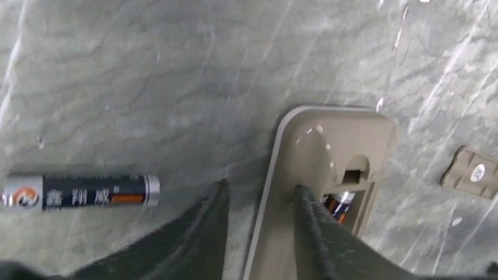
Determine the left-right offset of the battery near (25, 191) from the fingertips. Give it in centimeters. left by 6.3 cm
